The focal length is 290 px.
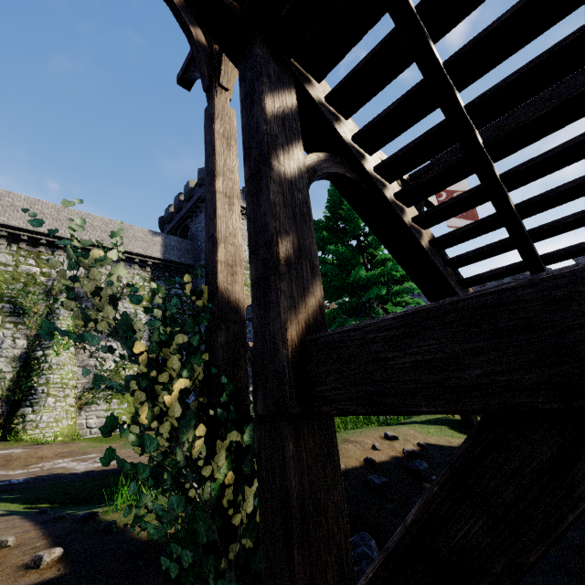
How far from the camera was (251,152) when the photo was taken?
2059 millimetres

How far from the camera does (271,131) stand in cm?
200

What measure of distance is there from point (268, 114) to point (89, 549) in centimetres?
437

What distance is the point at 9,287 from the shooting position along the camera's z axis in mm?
18484

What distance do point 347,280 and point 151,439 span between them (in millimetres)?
8664

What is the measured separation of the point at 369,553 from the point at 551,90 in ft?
29.3

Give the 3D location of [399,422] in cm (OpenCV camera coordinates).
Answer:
(243, 294, 661)

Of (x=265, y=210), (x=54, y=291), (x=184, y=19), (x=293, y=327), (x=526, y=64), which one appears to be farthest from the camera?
(x=54, y=291)

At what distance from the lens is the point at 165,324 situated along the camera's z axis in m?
2.25

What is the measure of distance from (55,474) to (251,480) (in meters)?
11.3

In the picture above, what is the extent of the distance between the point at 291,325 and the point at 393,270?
8.21 meters

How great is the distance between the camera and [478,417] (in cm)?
711

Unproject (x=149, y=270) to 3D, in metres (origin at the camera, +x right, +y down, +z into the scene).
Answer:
(-12.25, -1.92, 25.05)

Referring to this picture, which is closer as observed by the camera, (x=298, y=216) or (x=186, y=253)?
(x=298, y=216)

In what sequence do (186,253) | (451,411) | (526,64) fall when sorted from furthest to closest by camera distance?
(186,253) → (526,64) → (451,411)

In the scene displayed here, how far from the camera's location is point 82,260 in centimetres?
240

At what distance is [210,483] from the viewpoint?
206 centimetres

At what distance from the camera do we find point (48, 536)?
3471 millimetres

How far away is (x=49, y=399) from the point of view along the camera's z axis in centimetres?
1758

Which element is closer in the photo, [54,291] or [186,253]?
[54,291]

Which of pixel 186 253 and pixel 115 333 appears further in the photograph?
pixel 186 253

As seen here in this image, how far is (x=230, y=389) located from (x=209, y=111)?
342 cm

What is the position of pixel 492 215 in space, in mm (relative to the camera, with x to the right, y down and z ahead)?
(2082, -805, 3049)
